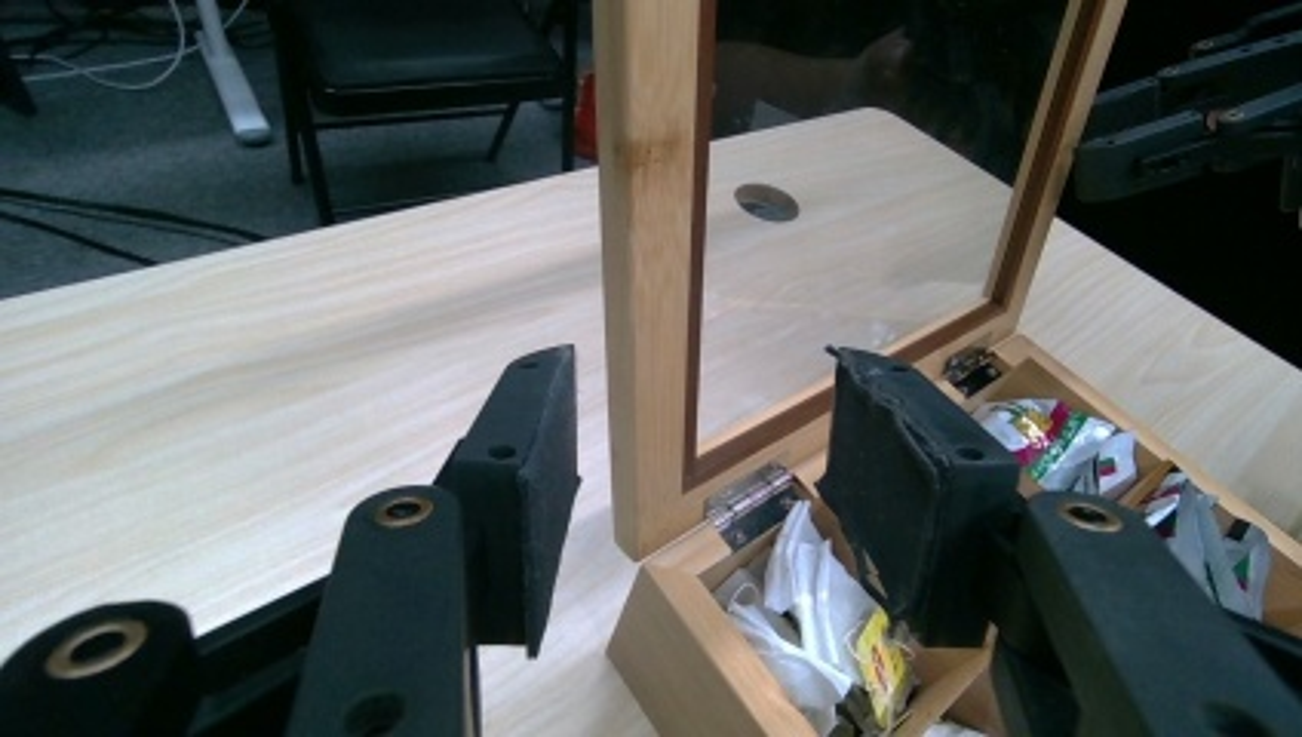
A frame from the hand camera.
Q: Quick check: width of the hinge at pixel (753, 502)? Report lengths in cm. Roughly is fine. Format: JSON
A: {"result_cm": 2}
